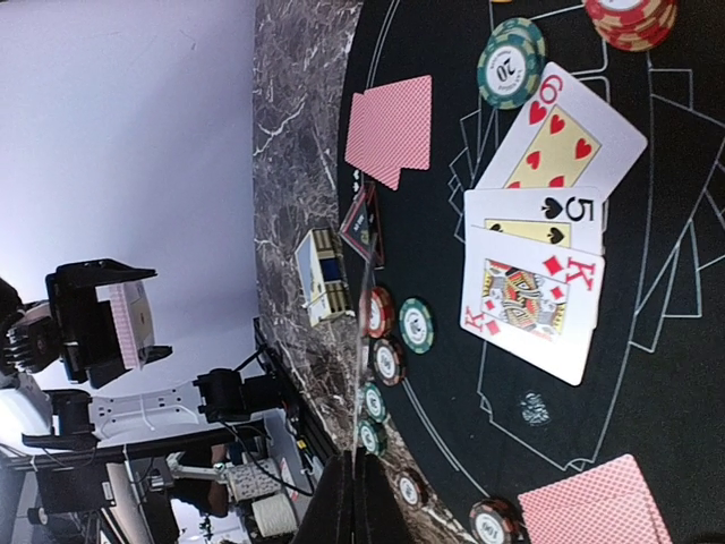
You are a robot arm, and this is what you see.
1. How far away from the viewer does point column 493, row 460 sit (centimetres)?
21.3
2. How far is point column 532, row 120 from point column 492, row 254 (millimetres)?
75
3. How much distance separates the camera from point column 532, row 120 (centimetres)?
16.3
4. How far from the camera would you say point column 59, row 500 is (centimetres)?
71.6
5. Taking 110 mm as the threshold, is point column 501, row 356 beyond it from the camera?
Yes.
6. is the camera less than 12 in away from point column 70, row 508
No.
